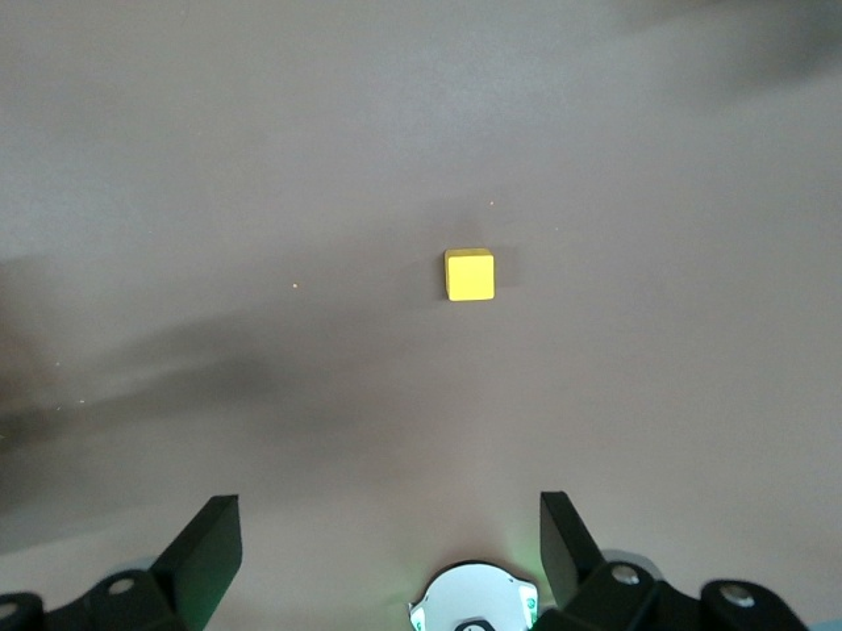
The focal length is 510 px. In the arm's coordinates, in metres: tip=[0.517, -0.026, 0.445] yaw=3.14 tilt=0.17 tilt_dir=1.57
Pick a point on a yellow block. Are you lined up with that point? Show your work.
Yellow block: pixel (469, 268)
Spot straight below the gripper: (410, 258)
Error right in the image ~ 0.064 m
Error up in the image ~ -0.004 m
Image right, in the arm's axes = (cos(yaw), sin(yaw)) = (cos(3.14), sin(3.14)) = (-1.000, 0.002)
Image up, in the arm's axes = (-sin(yaw), cos(yaw)) = (-0.002, -1.000)
Move = error right * image right + error up * image up = 0.064 * (-1.000, 0.002) + (-0.004) * (-0.002, -1.000) = (-0.064, 0.004) m
New position = tip + move = (0.517, -0.026) + (-0.064, 0.004) = (0.453, -0.022) m
Distance to move = sqrt((-0.064)**2 + 0.004**2) = 0.064 m
Lined up (within 0.02 m)? 0.064 >= 0.02, so no
